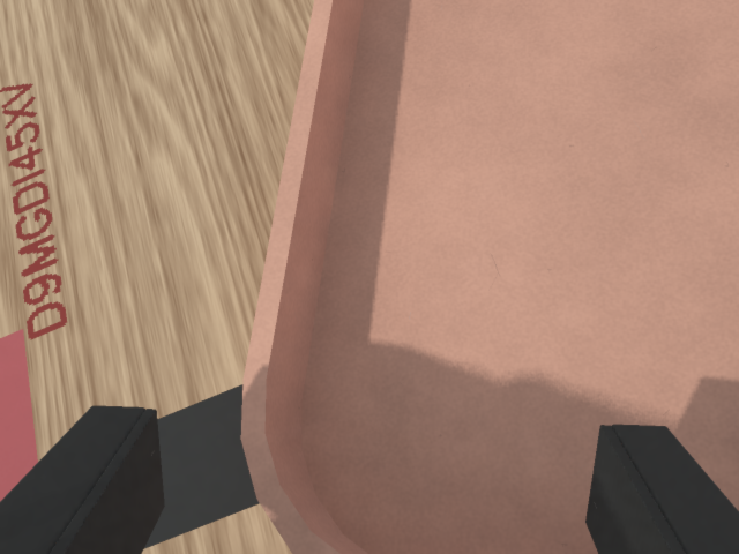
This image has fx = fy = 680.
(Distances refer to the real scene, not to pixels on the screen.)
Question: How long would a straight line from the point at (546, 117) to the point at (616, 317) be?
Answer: About 4.8 cm

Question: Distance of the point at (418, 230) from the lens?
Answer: About 14.8 cm

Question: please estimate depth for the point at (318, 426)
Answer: About 13.7 cm

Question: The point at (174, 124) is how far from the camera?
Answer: About 17.9 cm

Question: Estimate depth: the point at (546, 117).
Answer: About 15.1 cm

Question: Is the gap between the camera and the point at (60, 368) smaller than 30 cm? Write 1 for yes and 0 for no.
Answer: 1

